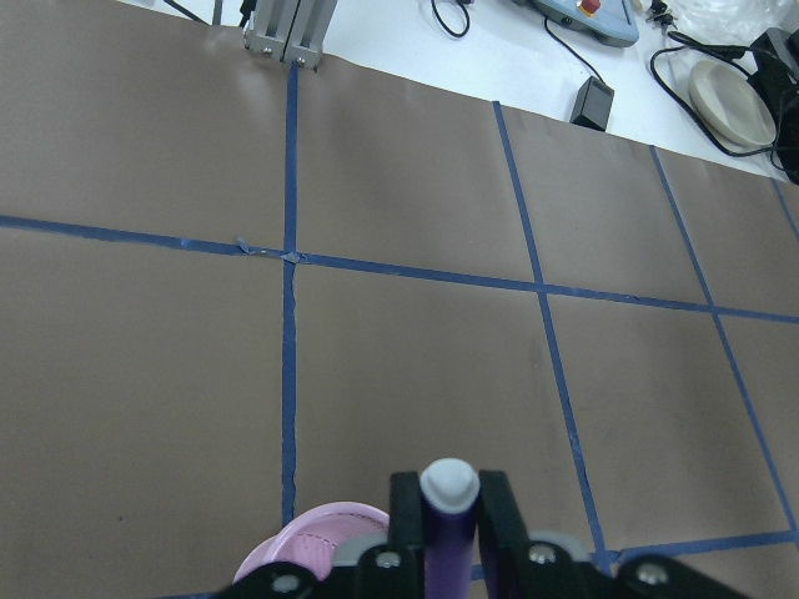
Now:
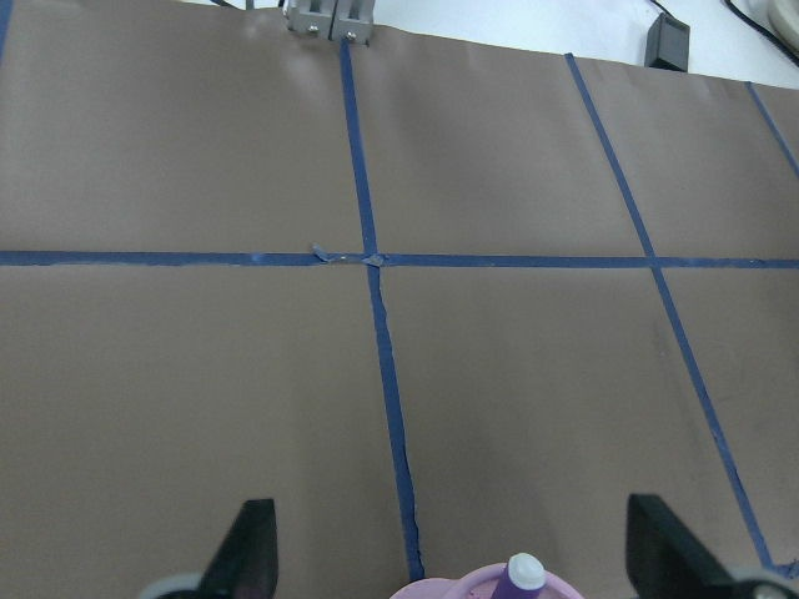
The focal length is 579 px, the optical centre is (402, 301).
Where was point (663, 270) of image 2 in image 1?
[548, 295]
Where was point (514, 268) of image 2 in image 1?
[416, 279]
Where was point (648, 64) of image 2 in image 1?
[572, 119]
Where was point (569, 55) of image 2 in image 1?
[497, 103]
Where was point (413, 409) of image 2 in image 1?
[307, 387]
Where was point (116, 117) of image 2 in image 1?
[74, 105]
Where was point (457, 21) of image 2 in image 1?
[405, 59]
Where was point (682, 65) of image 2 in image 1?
[602, 124]
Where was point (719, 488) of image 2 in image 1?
[567, 483]
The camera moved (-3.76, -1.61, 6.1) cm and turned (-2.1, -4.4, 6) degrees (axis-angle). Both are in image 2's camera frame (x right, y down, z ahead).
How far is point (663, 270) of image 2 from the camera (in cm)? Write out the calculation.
Match in image 1: (548, 295)
Lens distortion: small
With the camera's turn undone = (548, 295) rotated by (2.1, 4.4, -6) degrees = (594, 255)
Shift in x = 594 - 663 = -69 px
Pixels from centre = 594 - 402 = 192 px
Depth = (focal length * move right - pixels from centre * move ahead) / shift = (579 * (-3.76) - 192 * 6.1) / (-69) = (-2177.04 - 1171.2) / (-69) = -3348.24 / (-69) = 48.5 cm
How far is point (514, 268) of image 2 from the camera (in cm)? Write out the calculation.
Match in image 1: (416, 279)
Lens distortion: small
With the camera's turn undone = (416, 279) rotated by (2.1, 4.4, -6) degrees = (457, 254)
Shift in x = 457 - 514 = -57 px
Pixels from centre = 457 - 402 = 55 px
Depth = (focal length * move right - pixels from centre * move ahead) / shift = (579 * (-3.76) - 55 * 6.1) / (-57) = (-2177.04 - 335.5) / (-57) = -2512.54 / (-57) = 44.1 cm
